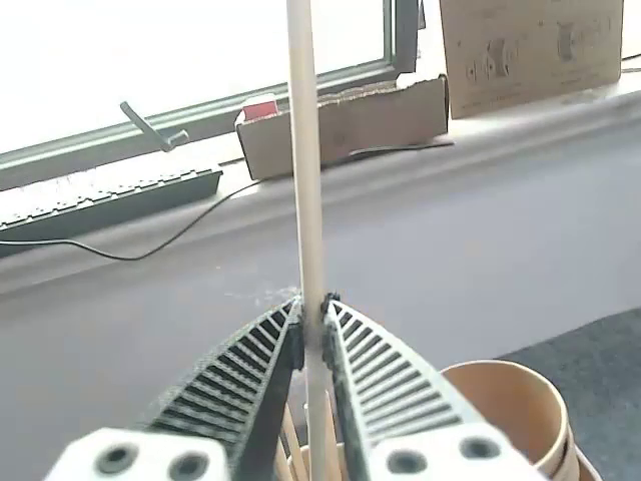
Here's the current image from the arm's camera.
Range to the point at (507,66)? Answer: It's roughly 0.451 m from the lens.
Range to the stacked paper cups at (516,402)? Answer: It's roughly 0.239 m from the lens.
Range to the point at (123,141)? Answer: It's roughly 0.674 m from the lens.
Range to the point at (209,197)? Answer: It's roughly 0.385 m from the lens.
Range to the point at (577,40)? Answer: It's roughly 0.445 m from the lens.
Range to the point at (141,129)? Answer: It's roughly 0.626 m from the lens.
